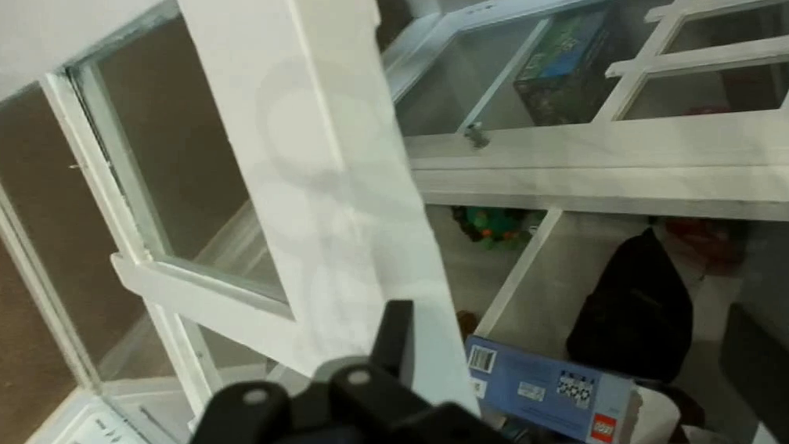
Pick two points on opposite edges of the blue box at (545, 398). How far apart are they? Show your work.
Actual size ≈ 5.8 cm
Opposite edges: (538, 423), (556, 360)
Apparent size = √((556 − 538)² + (423 − 360)²) = 66 px
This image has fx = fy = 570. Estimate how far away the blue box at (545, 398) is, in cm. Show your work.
Depth = focal length × actual size / apparent size = 570 × 5.8 / 66 = 50.1 cm
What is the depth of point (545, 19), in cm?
108.1
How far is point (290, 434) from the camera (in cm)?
10.9
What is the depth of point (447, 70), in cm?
116.6
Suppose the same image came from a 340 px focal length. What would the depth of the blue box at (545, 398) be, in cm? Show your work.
Depth = focal length × actual size / apparent size = 340 × 5.8 / 66 = 29.9 cm
